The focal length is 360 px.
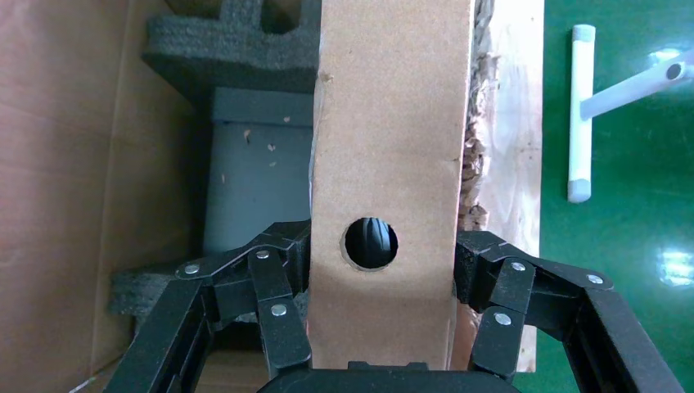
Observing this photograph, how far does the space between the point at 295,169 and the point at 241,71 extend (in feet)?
0.42

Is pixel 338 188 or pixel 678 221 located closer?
pixel 338 188

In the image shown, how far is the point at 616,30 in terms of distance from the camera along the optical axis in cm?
46.5

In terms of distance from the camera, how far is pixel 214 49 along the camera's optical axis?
371 millimetres

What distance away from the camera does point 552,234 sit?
46.8 cm

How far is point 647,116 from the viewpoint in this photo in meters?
0.47

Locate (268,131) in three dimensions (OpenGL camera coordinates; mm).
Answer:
(-101, 87, -448)

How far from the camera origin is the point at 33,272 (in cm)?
25.5

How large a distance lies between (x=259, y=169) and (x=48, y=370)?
0.891ft

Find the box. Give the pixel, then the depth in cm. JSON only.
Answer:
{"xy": [389, 139], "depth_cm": 12.0}

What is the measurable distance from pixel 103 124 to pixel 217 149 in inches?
5.52

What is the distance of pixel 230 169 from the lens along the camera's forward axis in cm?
44.8

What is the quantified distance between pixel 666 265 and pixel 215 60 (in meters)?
0.62

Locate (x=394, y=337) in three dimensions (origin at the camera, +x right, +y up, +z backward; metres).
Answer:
(0.016, -0.048, -0.125)

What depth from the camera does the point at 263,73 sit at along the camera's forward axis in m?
0.39

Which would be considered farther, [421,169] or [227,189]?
[227,189]

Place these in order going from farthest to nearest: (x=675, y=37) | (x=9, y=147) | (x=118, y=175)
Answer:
1. (x=675, y=37)
2. (x=118, y=175)
3. (x=9, y=147)

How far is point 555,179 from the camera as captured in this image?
18.32 inches
